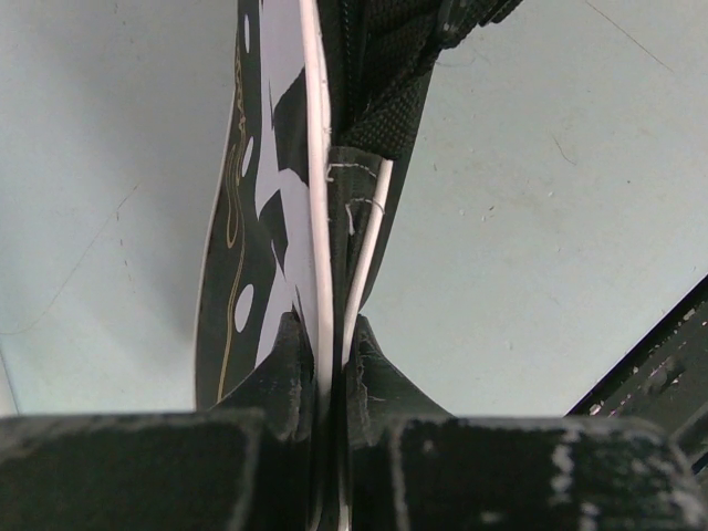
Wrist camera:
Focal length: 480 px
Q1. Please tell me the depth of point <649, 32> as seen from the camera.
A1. About 29 centimetres.

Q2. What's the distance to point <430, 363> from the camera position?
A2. About 30 centimetres.

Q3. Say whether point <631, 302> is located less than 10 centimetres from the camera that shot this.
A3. No.

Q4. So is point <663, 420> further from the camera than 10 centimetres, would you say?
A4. Yes.

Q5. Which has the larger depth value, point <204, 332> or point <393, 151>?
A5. Point <204, 332>.

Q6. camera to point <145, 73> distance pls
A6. About 34 centimetres.

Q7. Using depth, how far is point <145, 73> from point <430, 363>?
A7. About 28 centimetres.

